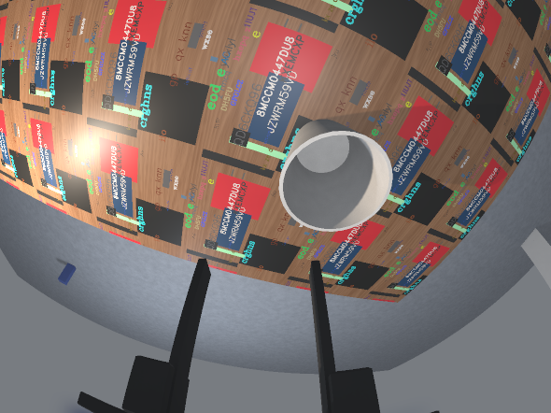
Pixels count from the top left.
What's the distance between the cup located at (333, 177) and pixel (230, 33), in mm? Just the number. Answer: 181
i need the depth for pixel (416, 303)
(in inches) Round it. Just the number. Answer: 86
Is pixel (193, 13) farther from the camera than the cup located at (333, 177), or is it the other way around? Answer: cup located at (333, 177)
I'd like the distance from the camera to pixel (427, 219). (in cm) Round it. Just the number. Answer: 30
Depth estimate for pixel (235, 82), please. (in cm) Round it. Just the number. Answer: 20
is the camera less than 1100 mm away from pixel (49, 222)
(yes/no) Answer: no
